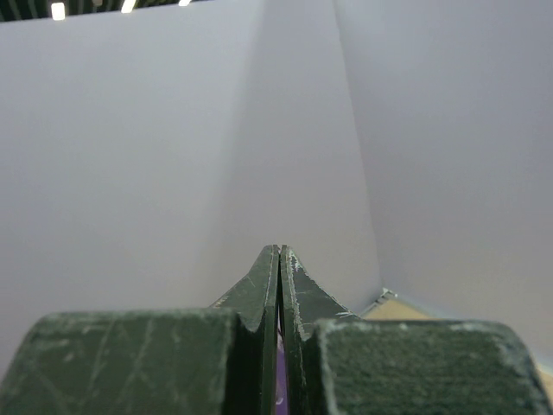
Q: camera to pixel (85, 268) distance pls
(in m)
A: 0.692
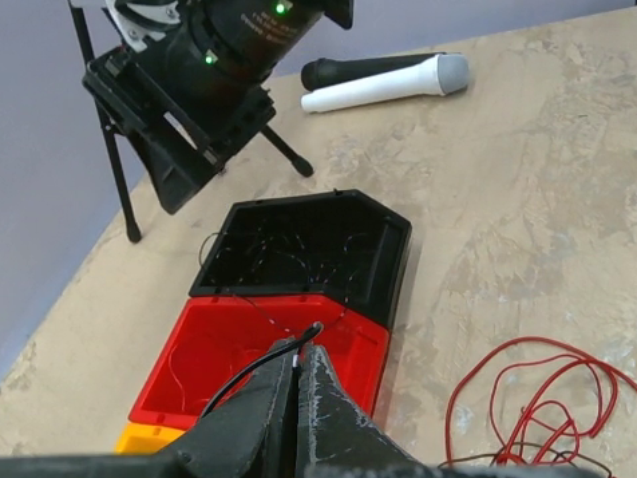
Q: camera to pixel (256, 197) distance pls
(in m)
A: 0.681
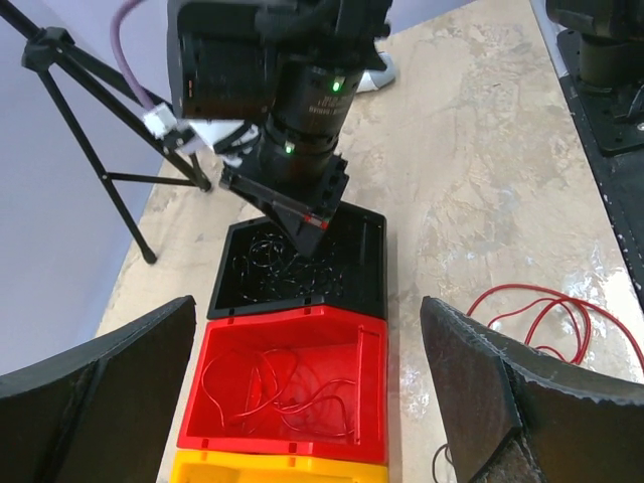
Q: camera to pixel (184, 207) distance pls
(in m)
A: 0.685
